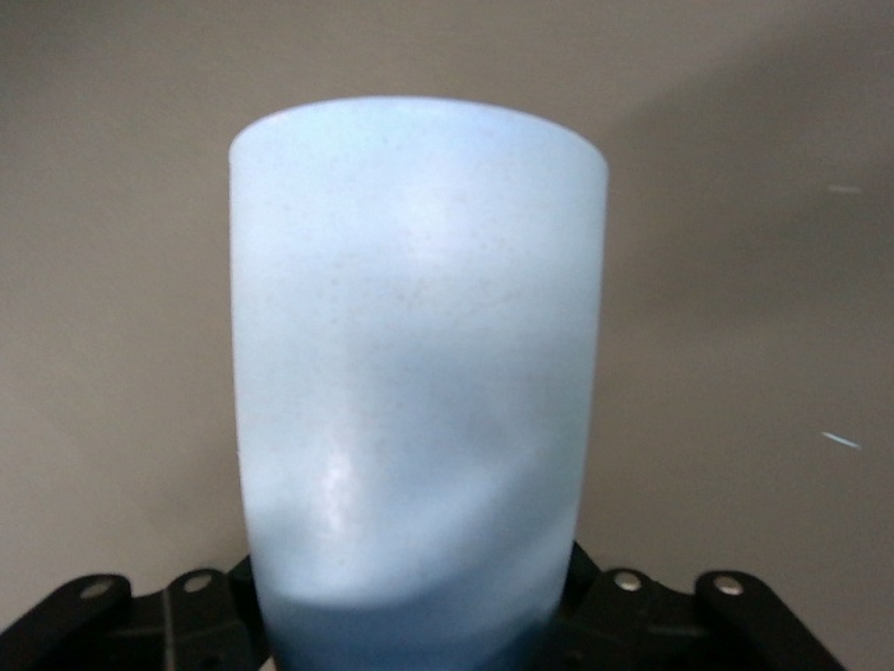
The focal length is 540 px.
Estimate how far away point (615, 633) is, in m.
0.090
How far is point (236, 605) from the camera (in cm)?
10.9
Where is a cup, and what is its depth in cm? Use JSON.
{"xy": [416, 236], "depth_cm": 7.5}
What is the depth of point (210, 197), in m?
0.340
